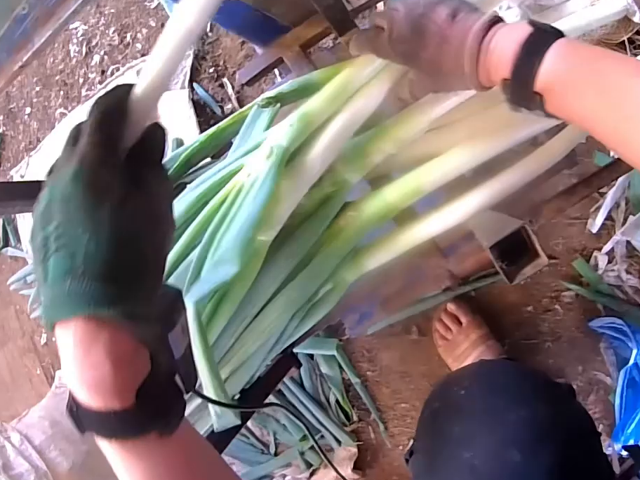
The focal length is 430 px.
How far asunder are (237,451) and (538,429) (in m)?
0.784

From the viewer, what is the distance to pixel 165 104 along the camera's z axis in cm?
72.9

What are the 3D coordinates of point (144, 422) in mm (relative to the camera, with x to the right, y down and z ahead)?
(-97, 90, 200)

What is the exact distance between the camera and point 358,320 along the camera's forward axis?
25.51 inches

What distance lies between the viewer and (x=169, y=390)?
8.80 inches

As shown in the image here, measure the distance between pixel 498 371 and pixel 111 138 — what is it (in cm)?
29.6

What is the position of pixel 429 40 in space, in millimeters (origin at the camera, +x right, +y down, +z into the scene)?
(79, -161, 311)

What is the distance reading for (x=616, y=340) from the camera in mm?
598

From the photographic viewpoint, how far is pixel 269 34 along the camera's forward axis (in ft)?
1.769

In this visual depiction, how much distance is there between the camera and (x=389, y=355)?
0.736 meters

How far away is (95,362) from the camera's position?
7.37 inches

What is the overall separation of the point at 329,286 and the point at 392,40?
263 millimetres

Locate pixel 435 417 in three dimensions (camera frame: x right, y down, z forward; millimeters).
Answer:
(82, 132, 294)

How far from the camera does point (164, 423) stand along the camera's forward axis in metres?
0.212

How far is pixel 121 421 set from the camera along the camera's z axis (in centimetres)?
19.4

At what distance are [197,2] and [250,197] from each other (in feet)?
0.735
